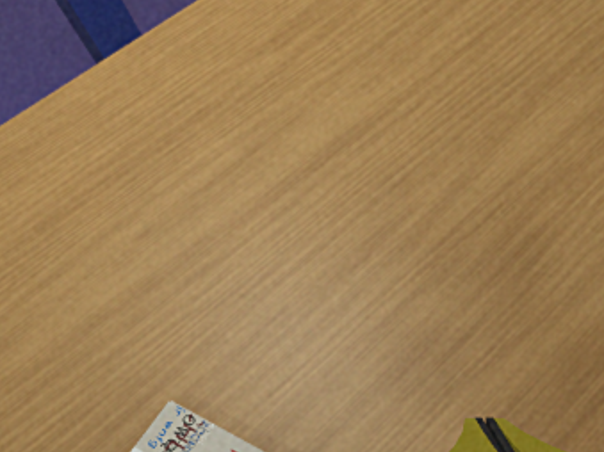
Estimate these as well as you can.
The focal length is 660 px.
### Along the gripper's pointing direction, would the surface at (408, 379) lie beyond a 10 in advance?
no

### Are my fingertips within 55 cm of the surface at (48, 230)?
yes

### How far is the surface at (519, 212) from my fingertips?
roughly 0.214 m

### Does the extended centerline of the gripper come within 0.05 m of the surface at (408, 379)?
yes

